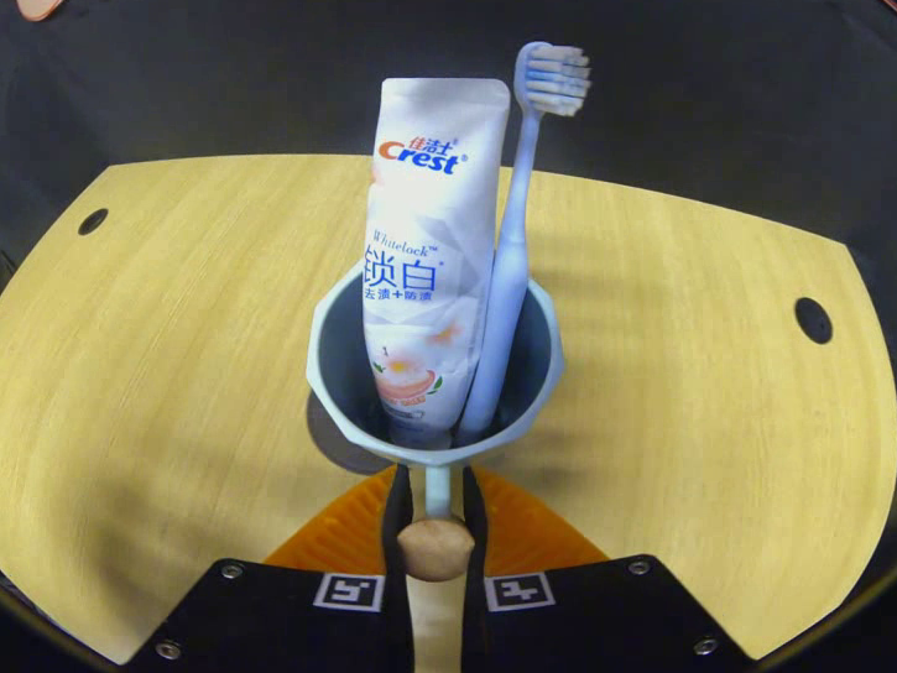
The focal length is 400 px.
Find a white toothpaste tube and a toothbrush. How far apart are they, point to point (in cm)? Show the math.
White toothpaste tube: pixel (444, 114), depth ≈ 8.7 cm
Toothbrush: pixel (549, 68), depth ≈ 7.5 cm
Gap in the image plane ≈ 2.6 cm
Depth gap = 8.7 - 7.5 = 1.2 cm
Straight-line distance = √(gap in the image plane² + depth gap²) = √(2.6² + 1.2²) = 2.9 cm
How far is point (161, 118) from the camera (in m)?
0.35
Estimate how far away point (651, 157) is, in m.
0.30
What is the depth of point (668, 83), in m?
0.23
